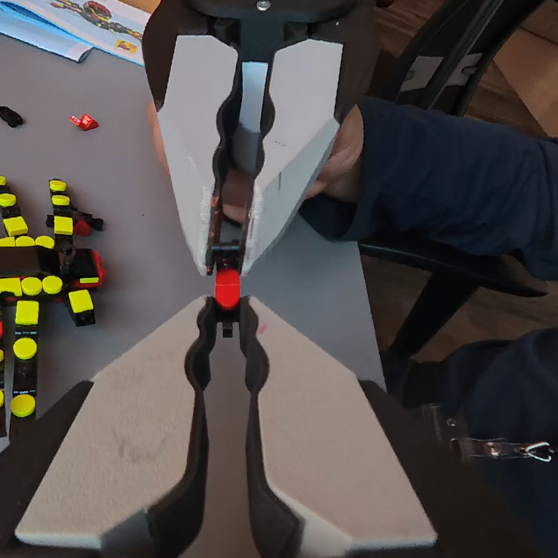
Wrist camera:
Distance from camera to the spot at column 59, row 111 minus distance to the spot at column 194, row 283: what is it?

56 mm

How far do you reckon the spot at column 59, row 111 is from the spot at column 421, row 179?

257 mm

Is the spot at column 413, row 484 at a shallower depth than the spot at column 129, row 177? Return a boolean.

true

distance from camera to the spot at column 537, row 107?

3940 mm

